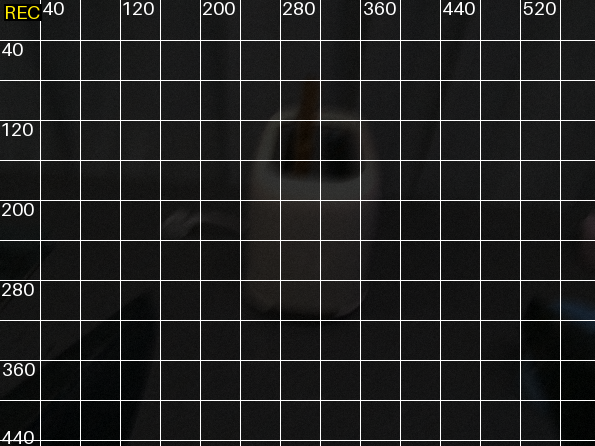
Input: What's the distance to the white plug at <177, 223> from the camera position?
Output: 23.1 in
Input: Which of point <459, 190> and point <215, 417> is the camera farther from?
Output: point <459, 190>
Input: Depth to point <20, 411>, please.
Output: 2.5 in
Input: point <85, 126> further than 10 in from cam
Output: yep
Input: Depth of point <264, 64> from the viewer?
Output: 24.2 in
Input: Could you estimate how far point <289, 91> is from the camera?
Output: 24.7 in
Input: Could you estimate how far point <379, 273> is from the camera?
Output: 21.8 in
